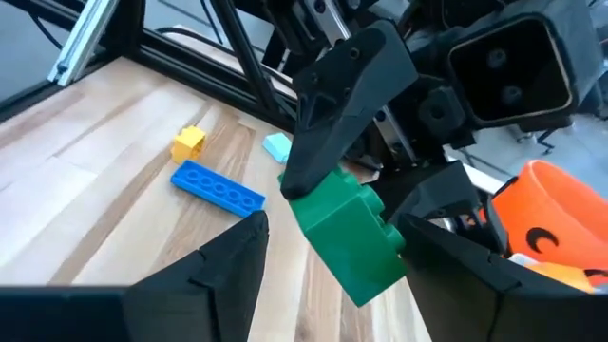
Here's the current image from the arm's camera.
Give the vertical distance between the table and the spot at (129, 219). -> 0.0 cm.
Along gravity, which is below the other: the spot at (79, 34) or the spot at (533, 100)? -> The spot at (79, 34).
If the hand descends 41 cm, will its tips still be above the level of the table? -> No.
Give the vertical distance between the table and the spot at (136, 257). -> 0.0 cm.
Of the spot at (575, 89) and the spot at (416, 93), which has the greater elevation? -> The spot at (575, 89).
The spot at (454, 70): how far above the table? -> 23.3 cm.
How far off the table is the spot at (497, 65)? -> 24.5 cm.
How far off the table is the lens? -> 26.3 cm.
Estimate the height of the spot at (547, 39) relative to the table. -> 26.3 cm.
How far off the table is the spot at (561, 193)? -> 11.8 cm.
